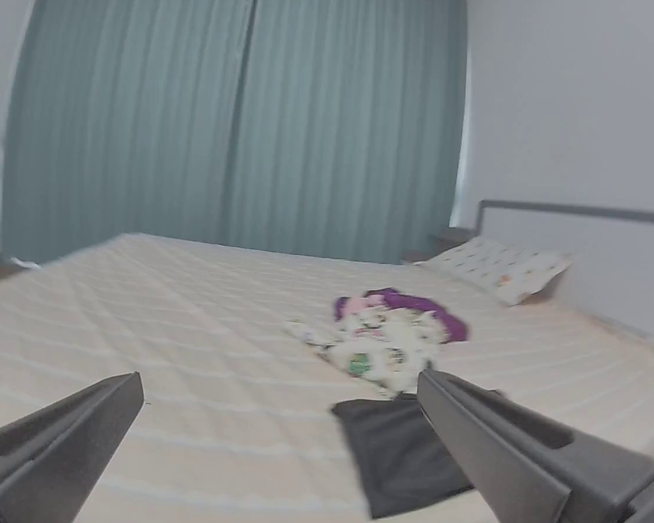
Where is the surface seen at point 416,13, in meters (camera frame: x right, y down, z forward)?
(0.720, -1.758, 1.773)

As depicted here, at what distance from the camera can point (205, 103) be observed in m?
1.603

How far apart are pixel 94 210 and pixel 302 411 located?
1.940 m

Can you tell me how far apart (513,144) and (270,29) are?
1.648 meters

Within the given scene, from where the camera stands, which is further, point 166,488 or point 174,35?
point 174,35

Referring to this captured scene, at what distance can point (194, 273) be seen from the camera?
95.9 cm

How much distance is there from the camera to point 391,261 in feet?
7.022

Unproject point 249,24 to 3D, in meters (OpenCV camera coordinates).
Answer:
(-0.452, -1.507, 1.551)

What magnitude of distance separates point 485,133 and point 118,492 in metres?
2.279

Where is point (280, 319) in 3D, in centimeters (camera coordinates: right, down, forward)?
(-11.1, 14.1, 73.0)

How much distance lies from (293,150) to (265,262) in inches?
34.15

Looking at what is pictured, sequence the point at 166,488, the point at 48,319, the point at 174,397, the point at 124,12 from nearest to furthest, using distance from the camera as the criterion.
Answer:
the point at 166,488 → the point at 174,397 → the point at 48,319 → the point at 124,12

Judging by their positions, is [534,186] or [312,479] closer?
[312,479]

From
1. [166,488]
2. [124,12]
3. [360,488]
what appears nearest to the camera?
[166,488]

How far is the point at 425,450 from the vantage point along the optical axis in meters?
0.352

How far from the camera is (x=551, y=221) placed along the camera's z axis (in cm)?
130.2

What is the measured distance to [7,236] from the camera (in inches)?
57.02

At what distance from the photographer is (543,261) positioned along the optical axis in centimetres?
123.1

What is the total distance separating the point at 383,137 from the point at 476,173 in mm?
666

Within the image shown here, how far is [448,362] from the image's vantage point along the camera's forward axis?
2.137 ft

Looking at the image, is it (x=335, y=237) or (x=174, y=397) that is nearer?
(x=174, y=397)

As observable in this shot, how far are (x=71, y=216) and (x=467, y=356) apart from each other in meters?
2.238

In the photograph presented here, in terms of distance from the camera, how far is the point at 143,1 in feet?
4.364
